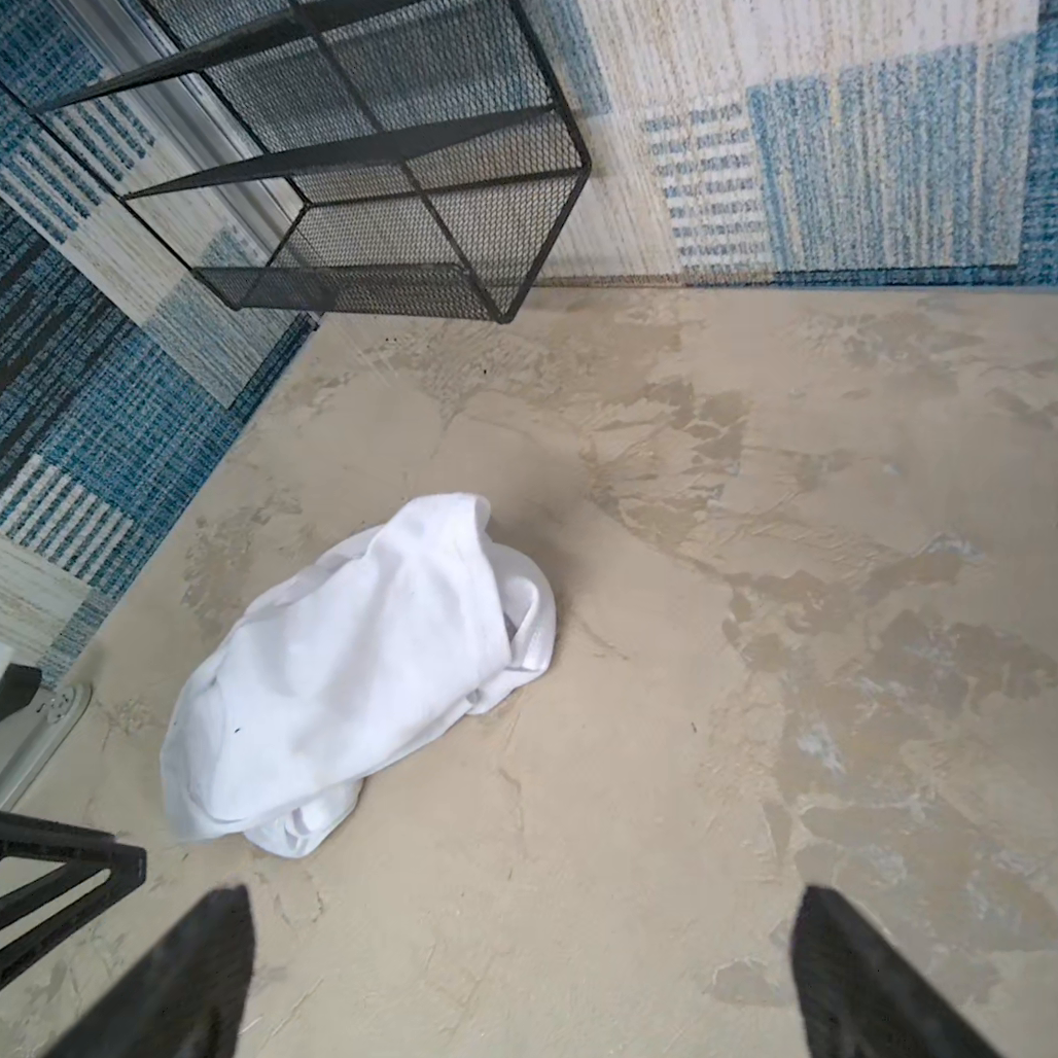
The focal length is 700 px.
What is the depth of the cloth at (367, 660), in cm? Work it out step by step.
Physical size ≈ 24.7 cm
Edge pixels: (166, 816), (514, 548)
Size in the image = sqrt((514 - 166)^2 + (816 - 548)^2) = 439 px
Depth = focal length * physical size / size in the image = 700 * 24.7 / 439 = 39.4 cm
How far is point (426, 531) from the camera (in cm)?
35.6
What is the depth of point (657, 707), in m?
0.328
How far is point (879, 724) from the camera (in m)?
0.280
